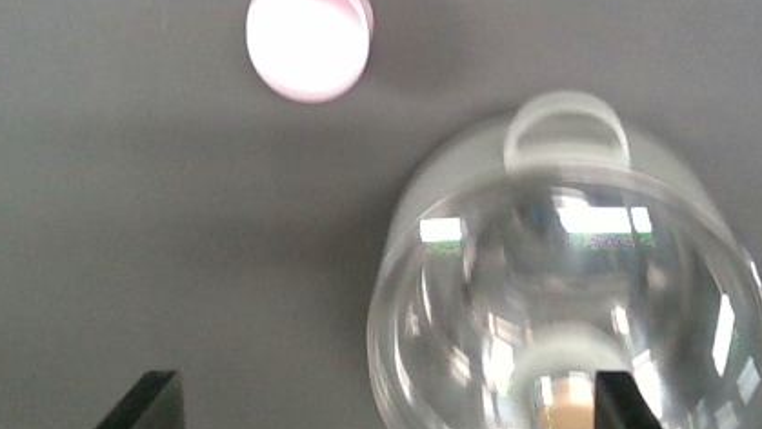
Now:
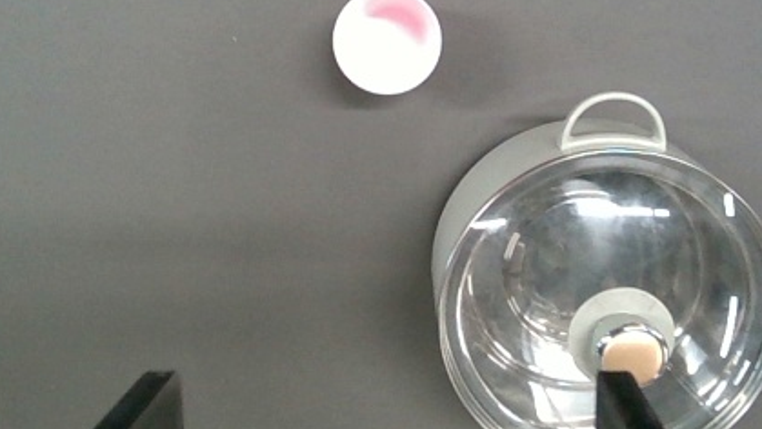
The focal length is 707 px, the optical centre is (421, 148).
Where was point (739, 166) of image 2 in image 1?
[740, 161]
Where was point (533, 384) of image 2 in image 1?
[486, 408]
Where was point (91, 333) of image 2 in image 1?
[46, 327]
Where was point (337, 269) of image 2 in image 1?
[289, 269]
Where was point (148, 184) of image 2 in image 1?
[87, 179]
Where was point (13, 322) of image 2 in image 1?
out of view
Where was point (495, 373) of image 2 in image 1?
[440, 399]
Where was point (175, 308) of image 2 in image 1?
[126, 304]
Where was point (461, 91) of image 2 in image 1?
[414, 78]
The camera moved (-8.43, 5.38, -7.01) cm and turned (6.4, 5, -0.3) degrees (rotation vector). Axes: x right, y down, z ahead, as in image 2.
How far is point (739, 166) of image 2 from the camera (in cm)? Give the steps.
Match in image 1: (740, 161)
Lens distortion: small
Without the rotation = (740, 161) rotated by (-6.4, -5, 0.3) degrees = (670, 240)
Disparity in y = 240 − 166 = 74 px
Pixels from centre = 240 − 148 = 92 px
Depth = (focal length × move down − pixels from centre × move ahead) ÷ disparity = (707 × 5.38 − 92 × (-7.01)) ÷ 74 = (3803.66 − (-644.92)) ÷ 74 = 4448.58 ÷ 74 = 60.1 cm
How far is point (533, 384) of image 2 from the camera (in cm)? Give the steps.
Match in image 1: (486, 408)
Lens distortion: small
Without the rotation = (486, 408) rotated by (-6.4, -5, 0.3) degrees = (424, 501)
Disparity in y = 501 − 384 = 117 px
Pixels from centre = 501 − 148 = 353 px
Depth = (focal length × move down − pixels from centre × move ahead) ÷ disparity = (707 × 5.38 − 353 × (-7.01)) ÷ 117 = (3803.66 − (-2474.53)) ÷ 117 = 6278.19 ÷ 117 = 53.7 cm
